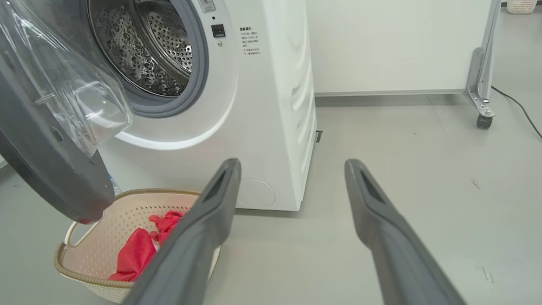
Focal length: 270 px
Input: Which is the closer of the two, the point at (474,25) or the point at (52,140)?
Output: the point at (52,140)
Input: I need the actual distance from the point at (461,101) to the point at (400,156), not the on-screen one. A rough figure will do. Spell it out.
Output: forty-eight centimetres
Input: Has the point at (538,51) got more than 300 centimetres of space between it and the camera? Answer yes or no.
Output: no
Input: Which sits closer to the camera, the point at (383,82) or the point at (400,156), in this frame?
Output: the point at (400,156)
Input: I need to know: is the point at (461,101) over 40 centimetres from the camera? Answer yes or no.
Output: yes
Input: What's the spatial distance between the point at (518,55) and the point at (474,25)? A rough figure will do. Spell it out.
Output: seventy-nine centimetres
